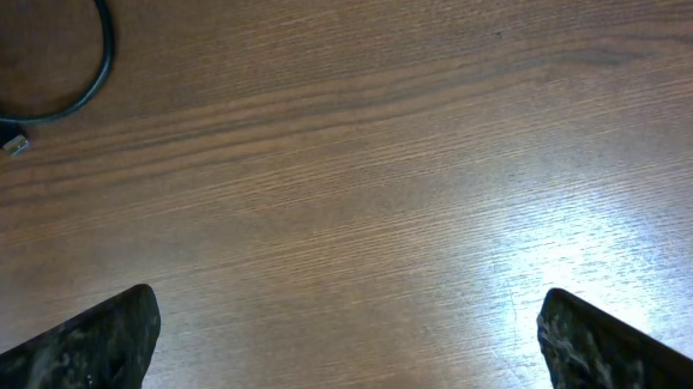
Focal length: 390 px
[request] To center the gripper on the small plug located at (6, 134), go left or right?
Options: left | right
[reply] left
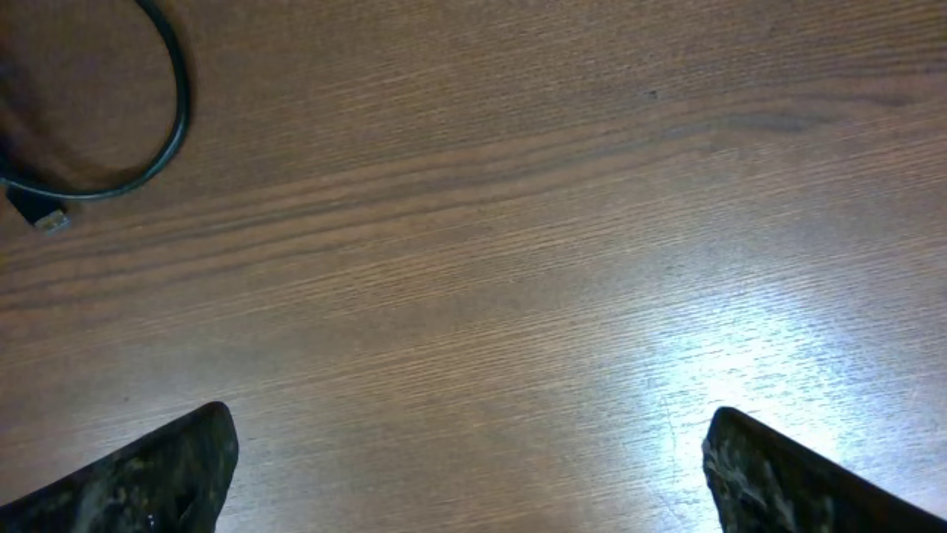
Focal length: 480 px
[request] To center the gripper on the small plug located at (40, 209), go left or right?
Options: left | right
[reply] left
